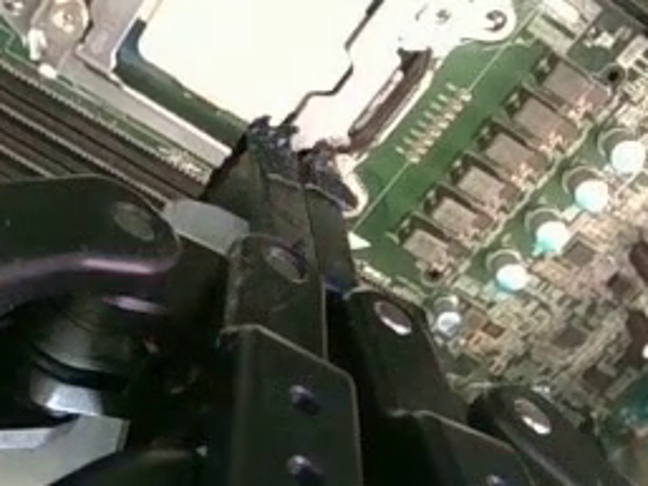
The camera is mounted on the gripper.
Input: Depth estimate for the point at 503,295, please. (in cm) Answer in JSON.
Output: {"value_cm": 27.0}
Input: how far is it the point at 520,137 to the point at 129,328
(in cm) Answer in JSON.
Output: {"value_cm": 15.6}
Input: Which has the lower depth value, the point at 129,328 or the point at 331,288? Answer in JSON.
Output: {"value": "point at 129,328"}
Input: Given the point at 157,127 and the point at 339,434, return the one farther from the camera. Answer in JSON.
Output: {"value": "point at 157,127"}
